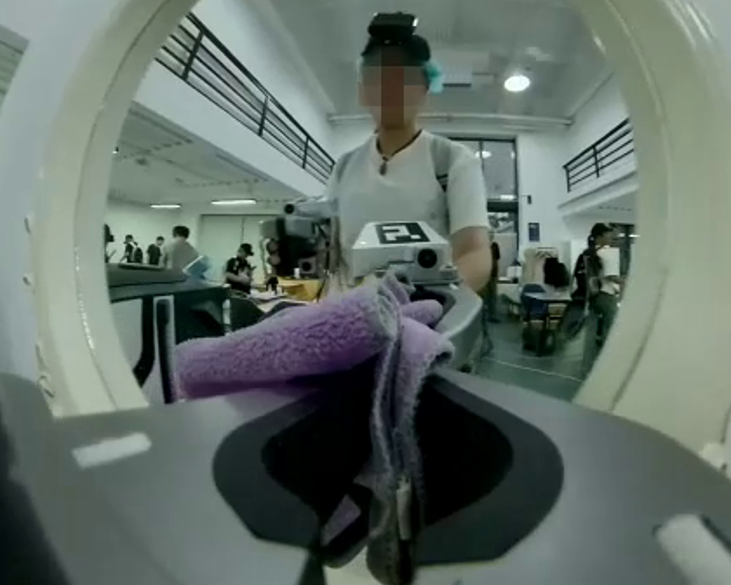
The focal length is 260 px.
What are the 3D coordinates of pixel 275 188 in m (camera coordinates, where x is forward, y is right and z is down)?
(4.521, -1.694, -1.853)

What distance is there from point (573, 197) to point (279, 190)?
6.311m

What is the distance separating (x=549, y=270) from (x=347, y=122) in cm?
577.6

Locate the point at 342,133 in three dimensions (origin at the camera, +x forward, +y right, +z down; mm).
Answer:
(5510, -635, -3730)

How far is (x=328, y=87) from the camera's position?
4522 mm

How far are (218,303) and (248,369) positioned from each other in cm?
104.3

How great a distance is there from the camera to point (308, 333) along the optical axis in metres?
0.091

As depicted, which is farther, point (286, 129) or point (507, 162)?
point (507, 162)

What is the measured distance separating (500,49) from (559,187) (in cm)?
352.5

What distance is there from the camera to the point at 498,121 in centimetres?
475.7

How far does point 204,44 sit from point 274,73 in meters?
1.486

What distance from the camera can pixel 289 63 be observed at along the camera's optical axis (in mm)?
3518

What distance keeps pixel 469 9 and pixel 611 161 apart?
3.721 metres

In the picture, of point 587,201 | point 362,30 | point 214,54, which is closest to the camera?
point 214,54

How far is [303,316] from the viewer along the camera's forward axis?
95 millimetres

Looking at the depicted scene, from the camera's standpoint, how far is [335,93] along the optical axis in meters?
4.673

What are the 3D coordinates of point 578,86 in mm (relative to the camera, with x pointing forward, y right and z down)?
(3275, 4348, -4066)

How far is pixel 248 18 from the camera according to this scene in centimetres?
236.1

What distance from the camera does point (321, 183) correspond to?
535.8 cm

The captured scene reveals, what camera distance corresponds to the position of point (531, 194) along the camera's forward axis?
5.162 metres

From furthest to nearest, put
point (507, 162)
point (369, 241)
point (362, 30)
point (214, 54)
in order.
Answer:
1. point (507, 162)
2. point (362, 30)
3. point (214, 54)
4. point (369, 241)

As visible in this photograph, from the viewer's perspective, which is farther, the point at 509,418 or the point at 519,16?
the point at 519,16

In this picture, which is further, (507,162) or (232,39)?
(507,162)
